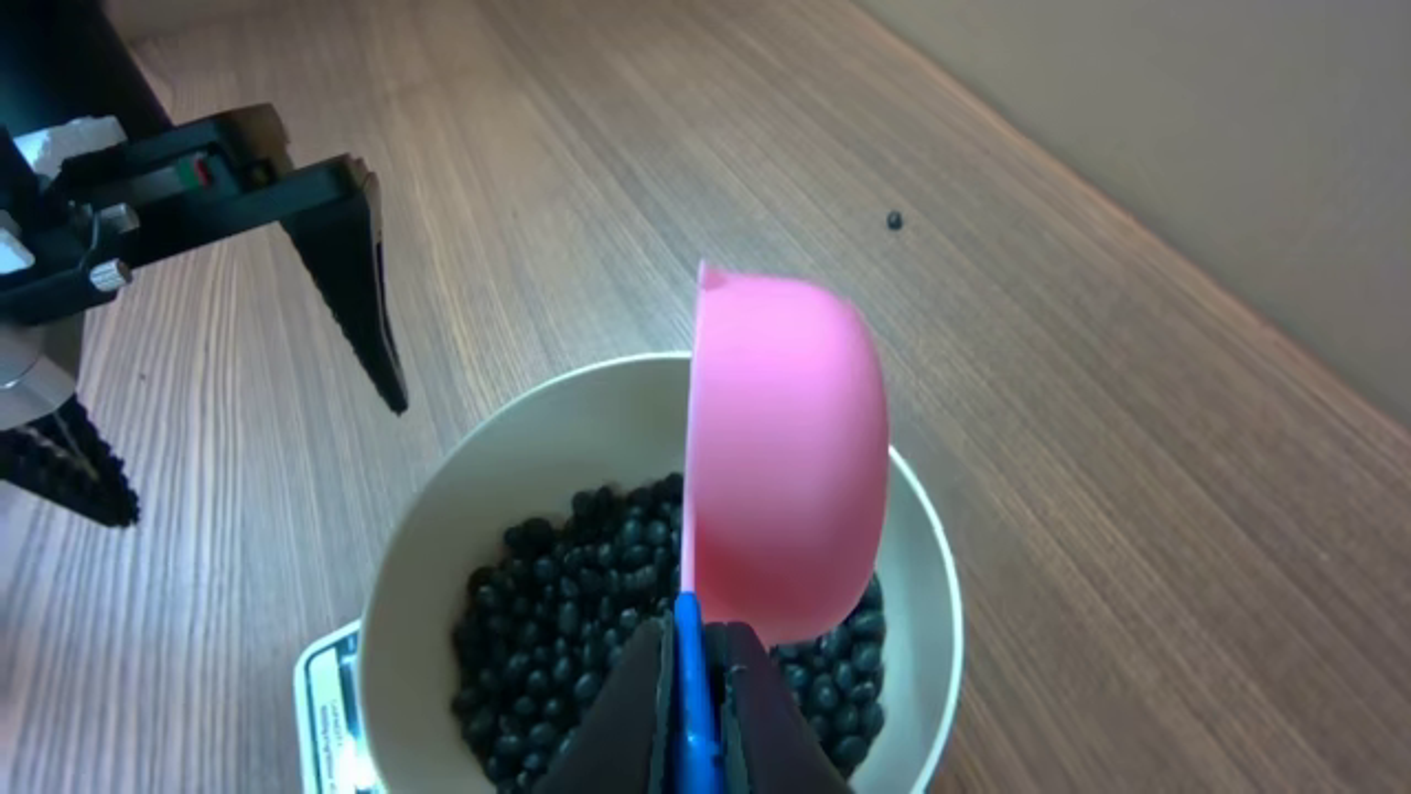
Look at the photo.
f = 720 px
Say how far the pink scoop @ 785,433 is from the scale @ 336,759. Reply in plain English.
Answer:
Straight-line distance, the pink scoop @ 785,433 to the scale @ 336,759: 24.3 cm.
Tell me the distance between the camera and the bowl. Reply in plain English.
Answer:
The bowl is at a depth of 26.0 cm.
i need the depth for the scale
Reply in plain English.
Answer:
The scene depth at the scale is 26.4 cm.
Length of the pink scoop (longest side)? Reply in plain English.
Answer:
The true length of the pink scoop, not its pixel size, is 6.8 cm.
